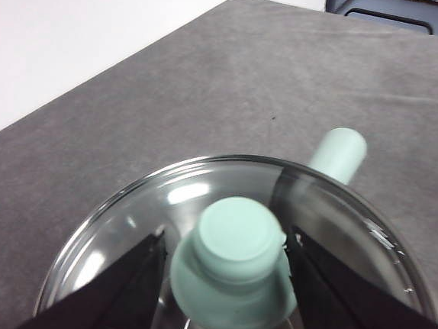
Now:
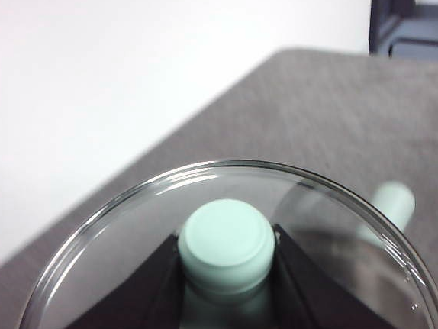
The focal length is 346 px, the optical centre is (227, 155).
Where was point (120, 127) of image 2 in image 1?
[38, 58]
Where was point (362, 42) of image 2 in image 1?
[319, 5]
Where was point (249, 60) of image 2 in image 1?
[200, 4]
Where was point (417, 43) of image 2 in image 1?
[370, 15]
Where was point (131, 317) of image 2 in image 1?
on the gripper
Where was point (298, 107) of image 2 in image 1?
[248, 57]
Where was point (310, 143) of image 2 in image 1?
[257, 94]
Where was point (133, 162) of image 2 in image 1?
[55, 103]
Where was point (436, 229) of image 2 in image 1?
[377, 185]
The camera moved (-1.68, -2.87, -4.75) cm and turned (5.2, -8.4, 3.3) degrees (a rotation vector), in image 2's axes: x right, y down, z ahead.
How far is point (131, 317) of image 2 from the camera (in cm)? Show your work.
In image 1: it moves with the camera, so can't triangulate
Estimated depth ≈ 7.2 cm
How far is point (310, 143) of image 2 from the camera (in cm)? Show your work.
In image 1: (257, 94)
Lens distortion: small
With the camera's turn undone = (257, 94) rotated by (-5.2, 8.4, -3.3) degrees = (306, 122)
Parallax in y = 122 - 143 = -21 px
Pixels from centre = 122 - 155 = -33 px
Depth = (focal length × move down - pixels from centre × move ahead) / parallax = (346 × (-2.87) - (-33) × (-4.75)) / (-21) = (-993.02 - 156.75) / (-21) = -1149.77 / (-21) = 54.8 cm
